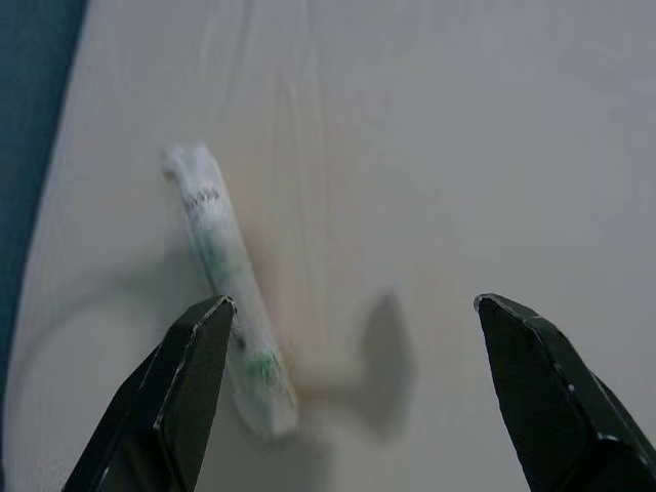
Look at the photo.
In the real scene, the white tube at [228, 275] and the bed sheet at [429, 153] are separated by 102 millimeters, point to point.
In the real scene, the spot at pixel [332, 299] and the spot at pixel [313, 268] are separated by 17 millimeters, point to point.
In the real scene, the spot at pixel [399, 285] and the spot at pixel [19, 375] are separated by 193 millimeters, point to point.
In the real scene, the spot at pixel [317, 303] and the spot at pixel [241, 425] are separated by 60 millimeters, point to point.
